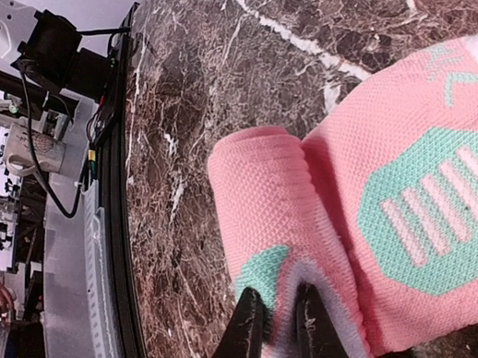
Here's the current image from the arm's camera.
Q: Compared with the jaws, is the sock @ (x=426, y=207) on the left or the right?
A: right
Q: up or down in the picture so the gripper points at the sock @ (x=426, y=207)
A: up
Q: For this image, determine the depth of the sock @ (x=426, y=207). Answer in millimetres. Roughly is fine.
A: 79 millimetres
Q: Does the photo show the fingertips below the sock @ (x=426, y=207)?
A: yes
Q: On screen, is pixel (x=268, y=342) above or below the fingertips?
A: below
